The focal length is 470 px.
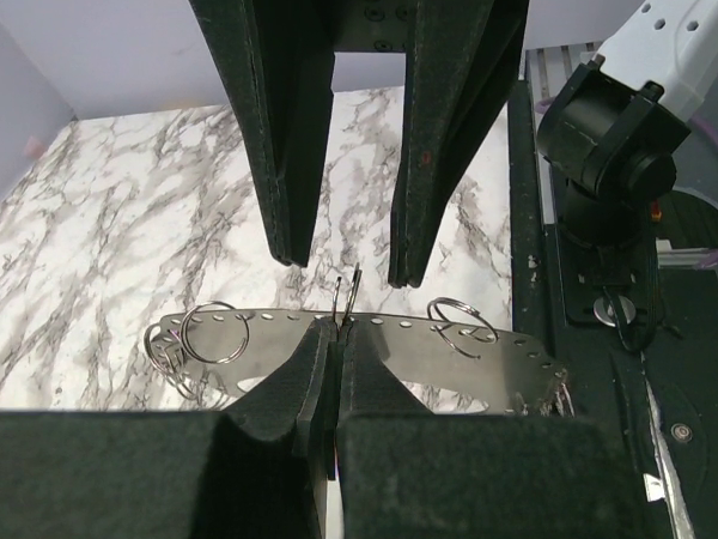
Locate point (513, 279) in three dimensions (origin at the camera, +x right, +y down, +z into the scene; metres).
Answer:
(0.138, 0.009, 0.416)

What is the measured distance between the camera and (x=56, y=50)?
0.715 metres

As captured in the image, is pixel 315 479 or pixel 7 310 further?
pixel 7 310

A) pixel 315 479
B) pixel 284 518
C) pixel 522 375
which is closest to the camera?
pixel 284 518

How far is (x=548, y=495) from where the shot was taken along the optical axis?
31 mm

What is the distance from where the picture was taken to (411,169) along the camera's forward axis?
115mm

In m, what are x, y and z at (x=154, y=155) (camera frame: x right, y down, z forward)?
(-0.289, -0.162, 0.664)

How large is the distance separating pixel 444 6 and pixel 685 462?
1.091 ft

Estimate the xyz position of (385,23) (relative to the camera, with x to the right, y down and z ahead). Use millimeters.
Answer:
(9, -78, 148)

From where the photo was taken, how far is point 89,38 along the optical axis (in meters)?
0.690

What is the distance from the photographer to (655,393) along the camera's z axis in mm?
327

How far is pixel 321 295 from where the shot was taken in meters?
0.448

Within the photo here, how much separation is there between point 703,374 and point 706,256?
0.361 ft

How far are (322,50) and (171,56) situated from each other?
657 mm

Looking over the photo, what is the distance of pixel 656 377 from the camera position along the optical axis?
13.12 inches

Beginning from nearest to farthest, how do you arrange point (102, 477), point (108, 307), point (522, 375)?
point (102, 477), point (522, 375), point (108, 307)

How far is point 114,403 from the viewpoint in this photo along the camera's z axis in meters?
0.424

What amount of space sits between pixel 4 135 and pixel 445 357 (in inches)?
31.81

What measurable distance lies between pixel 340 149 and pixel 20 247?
0.431 m

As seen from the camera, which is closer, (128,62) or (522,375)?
(522,375)

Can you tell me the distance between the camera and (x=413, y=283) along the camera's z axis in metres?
0.134

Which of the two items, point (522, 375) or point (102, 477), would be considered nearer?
point (102, 477)

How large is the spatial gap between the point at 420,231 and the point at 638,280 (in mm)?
332
